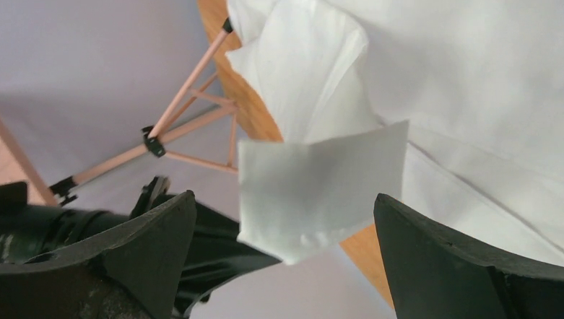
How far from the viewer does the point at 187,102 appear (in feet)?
2.58

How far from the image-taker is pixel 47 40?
0.60m

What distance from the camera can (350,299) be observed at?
0.67 meters

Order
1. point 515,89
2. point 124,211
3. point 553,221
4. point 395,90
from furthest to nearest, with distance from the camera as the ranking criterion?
point 124,211, point 395,90, point 553,221, point 515,89

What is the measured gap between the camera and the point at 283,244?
0.17 meters

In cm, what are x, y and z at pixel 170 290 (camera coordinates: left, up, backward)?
(4.2, -4.9, -11.6)

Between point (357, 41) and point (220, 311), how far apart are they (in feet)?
2.07

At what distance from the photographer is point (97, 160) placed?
842 mm

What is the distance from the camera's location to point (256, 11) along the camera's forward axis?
1.293 feet

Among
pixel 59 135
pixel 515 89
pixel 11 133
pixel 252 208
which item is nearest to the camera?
pixel 252 208

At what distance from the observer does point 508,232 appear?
24.9 centimetres

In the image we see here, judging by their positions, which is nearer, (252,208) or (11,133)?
(252,208)

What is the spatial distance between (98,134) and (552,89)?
2.879 ft

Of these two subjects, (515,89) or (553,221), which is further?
(553,221)

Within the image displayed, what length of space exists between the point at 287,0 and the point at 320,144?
0.764 feet

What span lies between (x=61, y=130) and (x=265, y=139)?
1.557ft

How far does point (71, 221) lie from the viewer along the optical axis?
0.21m

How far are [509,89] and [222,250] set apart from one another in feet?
0.67

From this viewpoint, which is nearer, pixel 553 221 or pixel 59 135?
pixel 553 221

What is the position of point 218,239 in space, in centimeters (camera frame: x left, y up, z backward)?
(3.8, -4.8, -18.7)

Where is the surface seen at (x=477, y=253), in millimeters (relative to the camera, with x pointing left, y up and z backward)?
(-50, -24, -77)

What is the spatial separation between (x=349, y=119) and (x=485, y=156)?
12.8 cm

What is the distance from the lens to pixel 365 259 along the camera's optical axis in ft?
1.98
